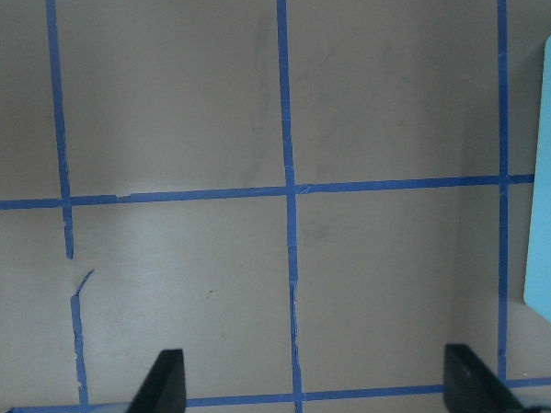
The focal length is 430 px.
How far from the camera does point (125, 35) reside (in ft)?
1.476

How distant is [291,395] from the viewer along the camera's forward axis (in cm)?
49.6

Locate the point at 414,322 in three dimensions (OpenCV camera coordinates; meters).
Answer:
(0.159, 0.133, 0.487)

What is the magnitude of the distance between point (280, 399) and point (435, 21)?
45.6cm

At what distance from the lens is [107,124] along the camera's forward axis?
0.460 m

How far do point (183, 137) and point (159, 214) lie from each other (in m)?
0.089

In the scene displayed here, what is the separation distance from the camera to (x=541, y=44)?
0.451 m

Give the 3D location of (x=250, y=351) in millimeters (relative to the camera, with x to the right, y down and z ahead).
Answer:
(-28, 166, 490)

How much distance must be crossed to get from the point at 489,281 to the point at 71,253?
47.2cm

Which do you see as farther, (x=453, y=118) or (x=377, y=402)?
(x=377, y=402)

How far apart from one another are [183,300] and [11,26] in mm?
346

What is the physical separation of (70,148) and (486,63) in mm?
460

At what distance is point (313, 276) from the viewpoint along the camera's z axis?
0.480m

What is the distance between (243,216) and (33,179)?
0.760 feet

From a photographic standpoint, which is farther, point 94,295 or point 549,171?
point 94,295

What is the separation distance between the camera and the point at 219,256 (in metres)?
0.477

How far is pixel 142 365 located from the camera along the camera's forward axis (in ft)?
1.612

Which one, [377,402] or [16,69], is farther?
[377,402]

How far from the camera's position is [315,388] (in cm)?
49.5

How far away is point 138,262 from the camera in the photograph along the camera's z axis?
0.478m

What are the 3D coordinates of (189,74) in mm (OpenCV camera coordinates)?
(-93, -141, 455)
